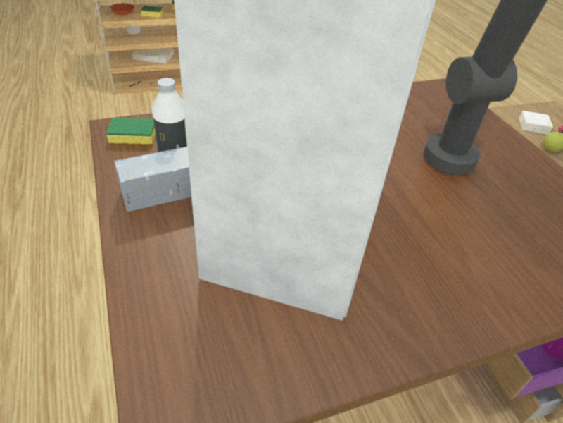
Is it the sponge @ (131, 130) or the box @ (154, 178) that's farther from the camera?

the sponge

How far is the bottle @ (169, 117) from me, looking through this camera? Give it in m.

about 0.840 metres

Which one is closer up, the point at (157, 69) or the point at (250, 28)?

the point at (250, 28)

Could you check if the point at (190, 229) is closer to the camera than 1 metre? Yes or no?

yes

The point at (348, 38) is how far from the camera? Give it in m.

about 0.405 metres

